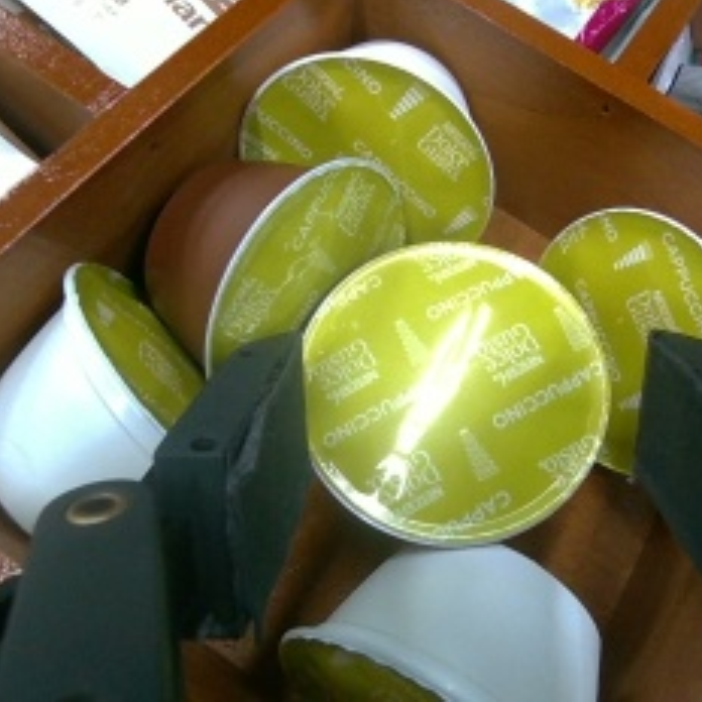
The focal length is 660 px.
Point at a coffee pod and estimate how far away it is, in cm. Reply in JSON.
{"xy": [267, 228], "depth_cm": 10.2}
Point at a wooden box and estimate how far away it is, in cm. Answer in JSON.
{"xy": [597, 146], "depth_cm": 13.8}
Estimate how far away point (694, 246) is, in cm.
11.5
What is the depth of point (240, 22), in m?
0.119
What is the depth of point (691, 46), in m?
0.171
